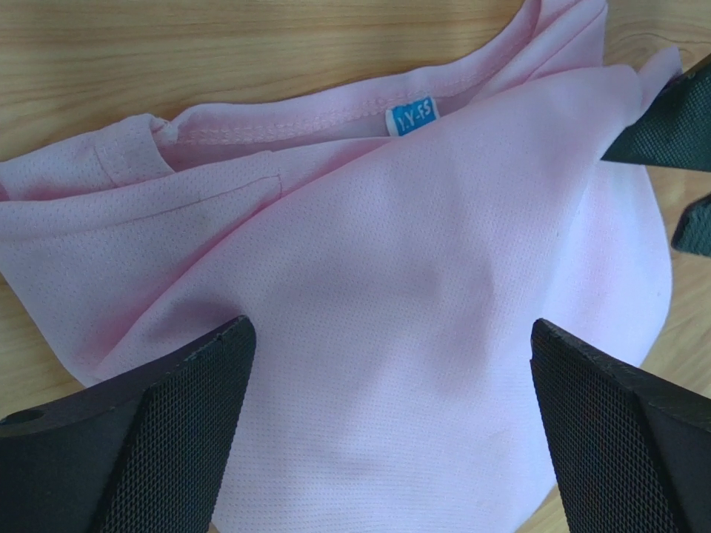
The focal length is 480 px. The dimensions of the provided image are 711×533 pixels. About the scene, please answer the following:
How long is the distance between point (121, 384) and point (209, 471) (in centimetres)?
3.5

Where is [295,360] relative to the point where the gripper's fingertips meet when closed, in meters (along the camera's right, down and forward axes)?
(-0.030, 0.010, 0.008)

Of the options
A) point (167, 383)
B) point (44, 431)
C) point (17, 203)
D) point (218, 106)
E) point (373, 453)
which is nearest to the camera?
point (44, 431)

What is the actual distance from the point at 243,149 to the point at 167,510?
4.07 inches

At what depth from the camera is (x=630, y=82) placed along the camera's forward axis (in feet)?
0.594

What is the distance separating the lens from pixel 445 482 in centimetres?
19.3

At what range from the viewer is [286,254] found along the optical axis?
0.484ft

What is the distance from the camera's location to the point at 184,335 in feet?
0.459

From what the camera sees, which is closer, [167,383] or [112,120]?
[167,383]

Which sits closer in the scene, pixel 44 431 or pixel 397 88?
pixel 44 431

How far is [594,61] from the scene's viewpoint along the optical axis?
0.705ft

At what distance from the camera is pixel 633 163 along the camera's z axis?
197 millimetres

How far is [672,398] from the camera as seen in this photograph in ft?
0.267

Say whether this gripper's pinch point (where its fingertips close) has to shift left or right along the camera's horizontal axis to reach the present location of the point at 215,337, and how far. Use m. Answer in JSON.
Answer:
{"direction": "left", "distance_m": 0.047}

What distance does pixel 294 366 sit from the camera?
157mm

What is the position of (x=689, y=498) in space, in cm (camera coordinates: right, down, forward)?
(4.8, 3.4, 6.5)

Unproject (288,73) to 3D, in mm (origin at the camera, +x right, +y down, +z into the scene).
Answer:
(-22, -64, 161)

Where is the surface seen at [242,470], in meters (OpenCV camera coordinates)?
(-0.035, 0.064, 0.152)

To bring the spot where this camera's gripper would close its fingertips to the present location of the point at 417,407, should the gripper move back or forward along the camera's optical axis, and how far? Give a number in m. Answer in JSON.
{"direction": "forward", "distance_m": 0.030}

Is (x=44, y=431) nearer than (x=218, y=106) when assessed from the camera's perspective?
Yes

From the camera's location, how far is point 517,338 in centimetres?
18.5

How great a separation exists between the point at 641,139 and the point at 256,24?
0.514ft

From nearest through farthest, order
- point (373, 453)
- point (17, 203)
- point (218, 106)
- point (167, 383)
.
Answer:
point (167, 383), point (17, 203), point (218, 106), point (373, 453)

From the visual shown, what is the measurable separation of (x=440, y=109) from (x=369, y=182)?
5.9cm

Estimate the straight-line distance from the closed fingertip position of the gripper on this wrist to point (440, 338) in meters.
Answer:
0.033

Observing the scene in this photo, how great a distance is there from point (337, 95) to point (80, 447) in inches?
5.24

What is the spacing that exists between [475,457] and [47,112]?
0.618 feet
